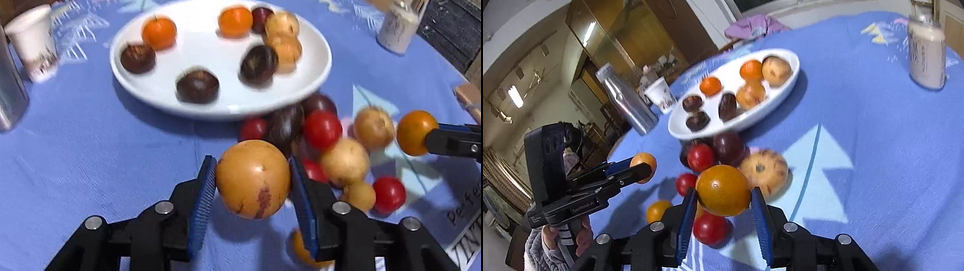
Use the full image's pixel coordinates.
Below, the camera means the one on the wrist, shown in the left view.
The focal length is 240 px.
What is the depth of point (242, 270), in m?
0.127
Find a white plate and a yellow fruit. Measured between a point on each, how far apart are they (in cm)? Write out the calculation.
White plate: pixel (318, 77), depth ≈ 22.3 cm
Yellow fruit: pixel (253, 179), depth ≈ 10.3 cm
Gap in the image plane ≈ 8.7 cm
Depth gap = 22.3 - 10.3 = 12.0 cm
Total distance = √(gap in the image plane² + depth gap²) = √(8.7² + 12.0²) = 14.8 cm
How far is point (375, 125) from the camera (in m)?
0.197
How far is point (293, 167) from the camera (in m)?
0.112
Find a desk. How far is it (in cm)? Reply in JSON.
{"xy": [80, 159], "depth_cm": 16.5}
